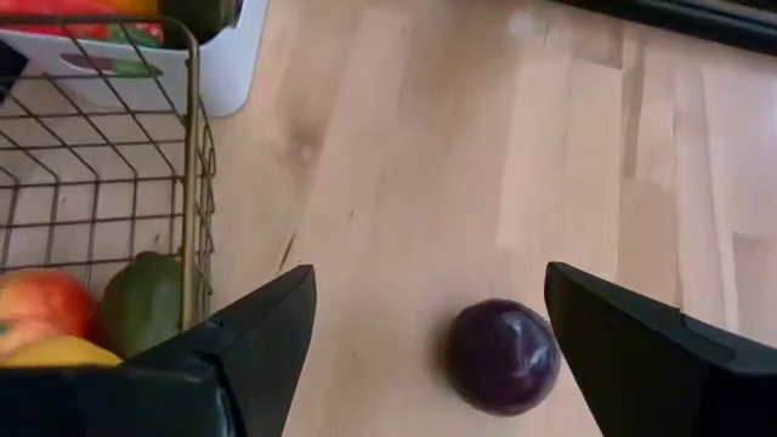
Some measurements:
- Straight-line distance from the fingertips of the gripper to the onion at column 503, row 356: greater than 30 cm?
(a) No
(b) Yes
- a
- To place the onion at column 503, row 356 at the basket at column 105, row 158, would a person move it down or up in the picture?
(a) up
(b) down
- a
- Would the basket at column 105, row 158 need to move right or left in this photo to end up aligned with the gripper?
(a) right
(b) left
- a
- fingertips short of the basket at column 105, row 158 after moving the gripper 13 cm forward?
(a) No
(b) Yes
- b
